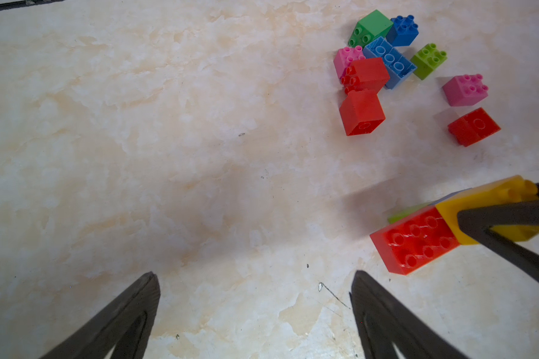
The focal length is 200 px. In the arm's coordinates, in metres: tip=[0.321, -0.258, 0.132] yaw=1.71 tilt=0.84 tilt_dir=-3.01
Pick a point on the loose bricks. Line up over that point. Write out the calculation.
Loose bricks: pixel (376, 60)
Going straight down, the gripper lands at: (250, 268)
Gap right in the picture: about 0.158 m
Gap up in the picture: about 0.226 m
Picture right, in the arm's axes = (cos(yaw), sin(yaw)) = (cos(1.71), sin(1.71)) = (-0.139, 0.990)
Picture up, in the arm's axes = (-sin(yaw), cos(yaw)) = (-0.990, -0.139)
Move = gap right * picture right + gap up * picture up = 0.158 * (-0.139, 0.990) + 0.226 * (-0.990, -0.139) = (-0.246, 0.125) m
Target = tip + move = (0.321, -0.258) + (-0.246, 0.125) = (0.075, -0.133) m
Length of the move = sqrt((-0.246)^2 + 0.125^2) = 0.276 m
Lined up already (within 0.02 m)? 0.276 >= 0.02, so no
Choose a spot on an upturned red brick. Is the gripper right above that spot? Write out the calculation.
Upturned red brick: pixel (473, 126)
Going straight down, the gripper lands at: (250, 268)
Gap right in the picture: about 0.264 m
Gap up in the picture: about 0.145 m
Picture right, in the arm's axes = (cos(yaw), sin(yaw)) = (cos(1.71), sin(1.71)) = (-0.139, 0.990)
Picture up, in the arm's axes = (-sin(yaw), cos(yaw)) = (-0.990, -0.139)
Move = gap right * picture right + gap up * picture up = 0.264 * (-0.139, 0.990) + 0.145 * (-0.990, -0.139) = (-0.180, 0.241) m
Target = tip + move = (0.321, -0.258) + (-0.180, 0.241) = (0.141, -0.017) m
Length of the move = sqrt((-0.180)^2 + 0.241^2) = 0.301 m
Lined up (within 0.02 m)? 0.301 >= 0.02, so no
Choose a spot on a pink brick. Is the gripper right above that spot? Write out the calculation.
Pink brick: pixel (465, 89)
Going straight down, the gripper lands at: (250, 268)
Gap right in the picture: about 0.273 m
Gap up in the picture: about 0.195 m
Picture right, in the arm's axes = (cos(yaw), sin(yaw)) = (cos(1.71), sin(1.71)) = (-0.139, 0.990)
Picture up, in the arm's axes = (-sin(yaw), cos(yaw)) = (-0.990, -0.139)
Move = gap right * picture right + gap up * picture up = 0.273 * (-0.139, 0.990) + 0.195 * (-0.990, -0.139) = (-0.231, 0.243) m
Target = tip + move = (0.321, -0.258) + (-0.231, 0.243) = (0.090, -0.015) m
Length of the move = sqrt((-0.231)^2 + 0.243^2) = 0.335 m
Lined up (within 0.02 m)? 0.335 >= 0.02, so no
